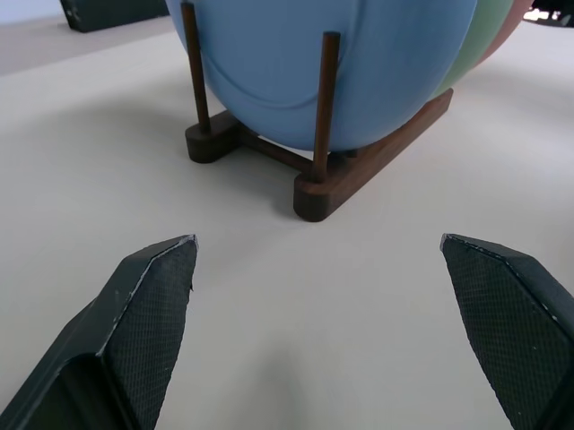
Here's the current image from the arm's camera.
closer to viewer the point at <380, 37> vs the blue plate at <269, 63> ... the point at <380, 37>
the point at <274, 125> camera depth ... 188 mm
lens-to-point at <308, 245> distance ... 171 mm
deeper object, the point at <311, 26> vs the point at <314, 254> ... the point at <314, 254>
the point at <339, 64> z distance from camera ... 143 mm
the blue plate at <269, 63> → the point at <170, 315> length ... 128 mm
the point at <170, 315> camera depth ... 80 mm
